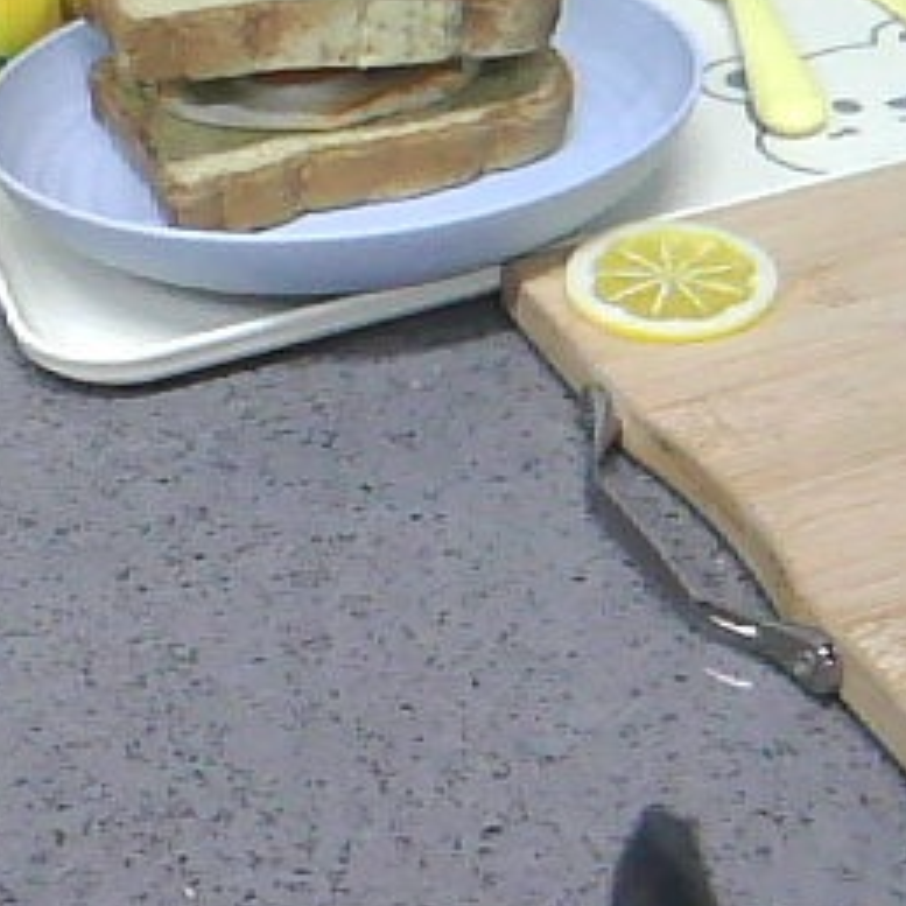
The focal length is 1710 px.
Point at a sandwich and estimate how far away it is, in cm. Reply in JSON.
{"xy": [278, 82], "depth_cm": 51.6}
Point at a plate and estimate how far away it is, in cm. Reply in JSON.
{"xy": [50, 152], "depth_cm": 55.8}
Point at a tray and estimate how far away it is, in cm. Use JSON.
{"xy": [82, 316], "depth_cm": 51.5}
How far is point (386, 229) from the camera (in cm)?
46.1
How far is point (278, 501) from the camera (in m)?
0.447
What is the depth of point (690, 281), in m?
0.470
